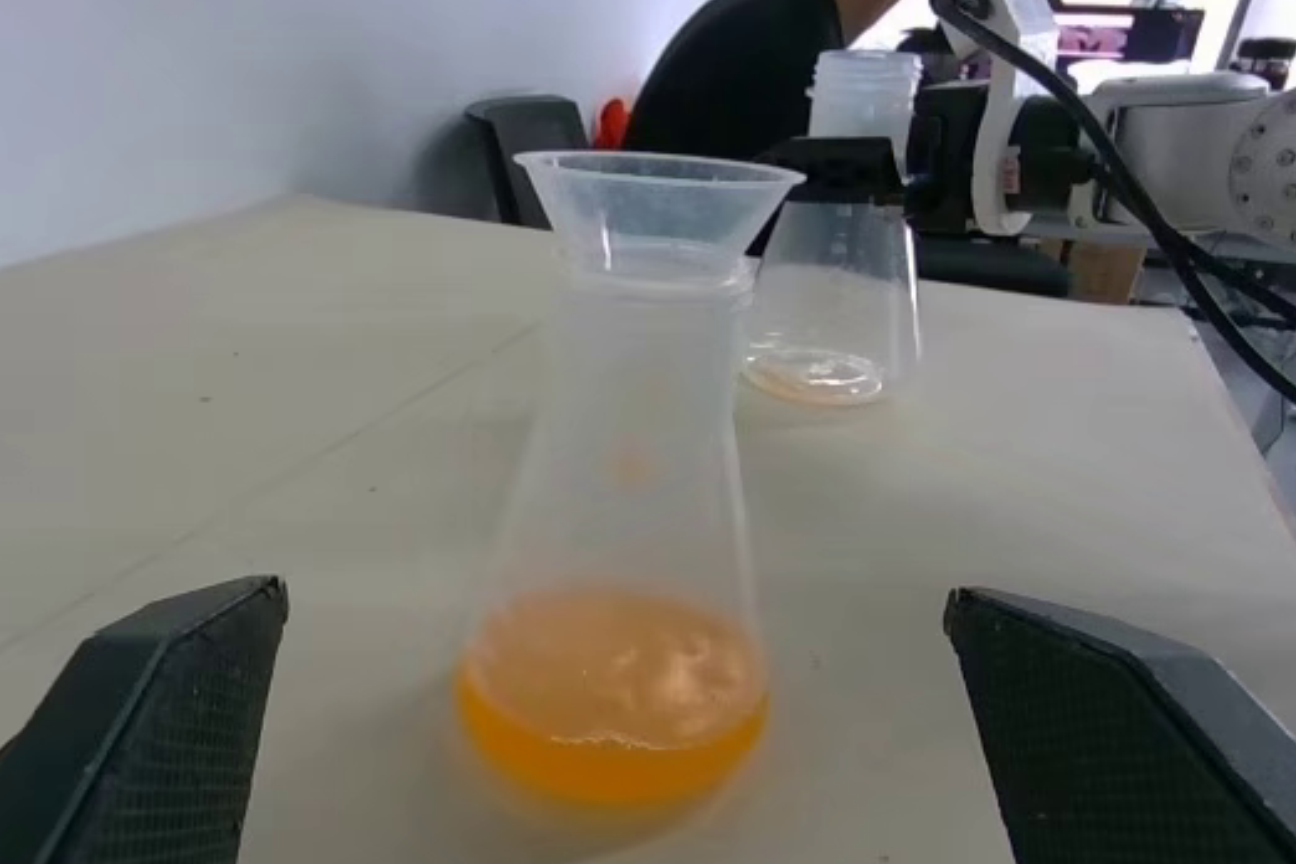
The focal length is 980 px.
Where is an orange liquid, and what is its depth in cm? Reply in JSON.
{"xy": [609, 698], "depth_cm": 24.3}
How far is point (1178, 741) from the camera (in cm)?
6.7
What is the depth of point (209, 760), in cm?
7.9
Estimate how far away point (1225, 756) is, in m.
0.065
